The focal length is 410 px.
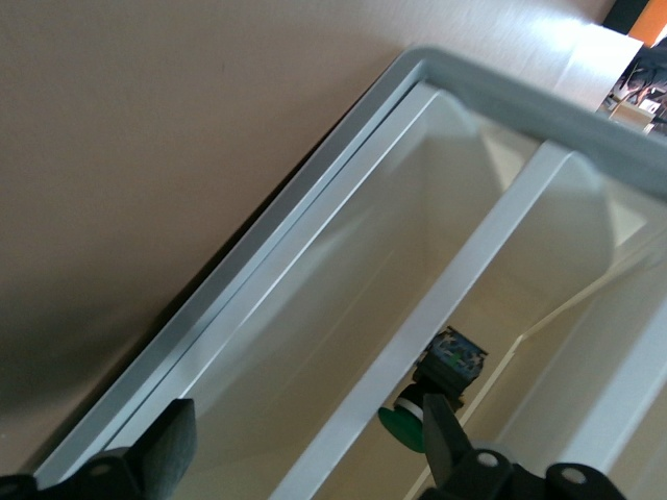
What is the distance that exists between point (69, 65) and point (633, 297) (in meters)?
0.21

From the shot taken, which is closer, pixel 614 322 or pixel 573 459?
pixel 573 459

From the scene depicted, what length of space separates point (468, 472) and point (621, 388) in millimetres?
72

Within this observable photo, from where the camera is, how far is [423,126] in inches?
7.94

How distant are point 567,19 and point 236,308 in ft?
1.37

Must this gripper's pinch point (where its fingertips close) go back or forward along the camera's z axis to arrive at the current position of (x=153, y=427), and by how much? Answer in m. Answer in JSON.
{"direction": "back", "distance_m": 0.038}

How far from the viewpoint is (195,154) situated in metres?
0.14

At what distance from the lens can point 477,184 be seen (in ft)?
0.74

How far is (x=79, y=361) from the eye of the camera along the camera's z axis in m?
0.15

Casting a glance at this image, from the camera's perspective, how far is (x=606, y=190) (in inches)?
6.81

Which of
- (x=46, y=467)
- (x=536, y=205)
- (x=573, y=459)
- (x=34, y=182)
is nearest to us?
(x=34, y=182)

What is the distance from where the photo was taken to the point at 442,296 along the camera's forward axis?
15.9 centimetres

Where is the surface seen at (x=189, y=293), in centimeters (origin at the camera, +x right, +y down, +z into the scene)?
(-6.5, 1.7, 17.8)

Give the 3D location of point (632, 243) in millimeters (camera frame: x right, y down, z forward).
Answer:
(135, -5, 183)

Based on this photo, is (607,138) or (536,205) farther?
(536,205)

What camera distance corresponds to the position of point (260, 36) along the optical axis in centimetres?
12.8

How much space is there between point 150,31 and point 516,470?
14.8 cm

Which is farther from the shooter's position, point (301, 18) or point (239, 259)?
point (239, 259)

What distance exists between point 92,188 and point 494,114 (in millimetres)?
168

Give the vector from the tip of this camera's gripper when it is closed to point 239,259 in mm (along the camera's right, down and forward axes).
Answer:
(-31, -60, 7)

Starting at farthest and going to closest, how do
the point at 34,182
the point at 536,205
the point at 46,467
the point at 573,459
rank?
the point at 536,205, the point at 46,467, the point at 573,459, the point at 34,182

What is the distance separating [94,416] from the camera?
0.533 feet

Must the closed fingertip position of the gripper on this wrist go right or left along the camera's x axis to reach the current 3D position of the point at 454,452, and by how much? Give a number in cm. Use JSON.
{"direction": "right", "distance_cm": 4.4}

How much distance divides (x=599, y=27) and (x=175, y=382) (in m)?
0.62

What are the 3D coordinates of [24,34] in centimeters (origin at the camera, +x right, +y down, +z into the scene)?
(-6.5, -4.5, 8.3)

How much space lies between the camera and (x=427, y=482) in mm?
408

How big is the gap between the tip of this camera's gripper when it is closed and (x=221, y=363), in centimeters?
4.7
